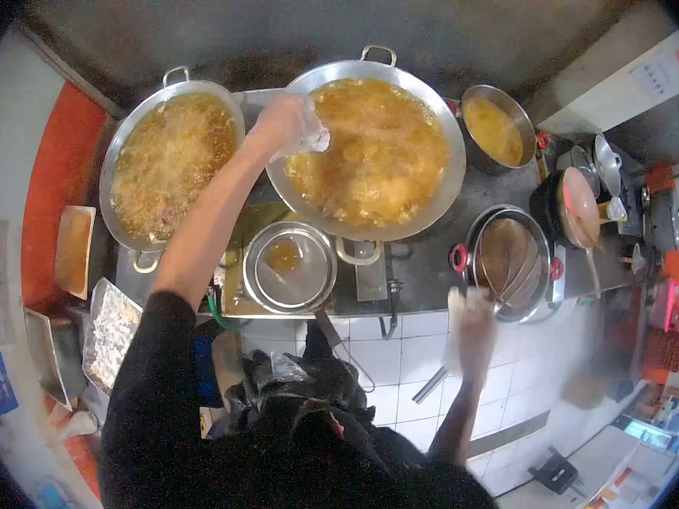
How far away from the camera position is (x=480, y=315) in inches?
15.82

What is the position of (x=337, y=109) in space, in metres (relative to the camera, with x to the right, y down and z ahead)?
(-0.005, -0.360, 0.578)

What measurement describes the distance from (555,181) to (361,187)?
93.5cm

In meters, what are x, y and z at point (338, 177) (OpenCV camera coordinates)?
(-0.002, -0.171, 0.570)

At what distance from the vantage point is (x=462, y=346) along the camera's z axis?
392 millimetres

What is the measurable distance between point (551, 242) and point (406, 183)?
718 mm

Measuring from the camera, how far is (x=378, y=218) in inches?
22.64

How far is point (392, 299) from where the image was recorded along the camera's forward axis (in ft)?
2.495

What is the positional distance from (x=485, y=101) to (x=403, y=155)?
1.907ft

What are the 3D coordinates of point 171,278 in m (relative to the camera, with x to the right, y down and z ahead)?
(-0.185, 0.027, 0.245)

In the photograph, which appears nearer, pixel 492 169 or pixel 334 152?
pixel 334 152

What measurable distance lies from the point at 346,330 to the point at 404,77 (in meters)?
1.241

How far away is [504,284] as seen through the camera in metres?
0.620

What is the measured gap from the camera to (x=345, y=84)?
1.914 ft

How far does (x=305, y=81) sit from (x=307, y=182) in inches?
10.56

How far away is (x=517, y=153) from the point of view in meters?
0.804

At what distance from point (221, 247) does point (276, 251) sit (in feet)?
1.459

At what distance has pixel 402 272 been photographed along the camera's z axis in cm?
79.9

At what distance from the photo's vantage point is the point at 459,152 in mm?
569
